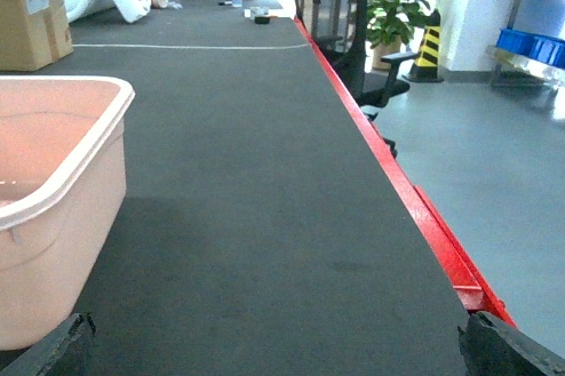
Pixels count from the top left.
The red strip near x=472, y=289 is located forty-three centimetres from the end effector's fingertips.
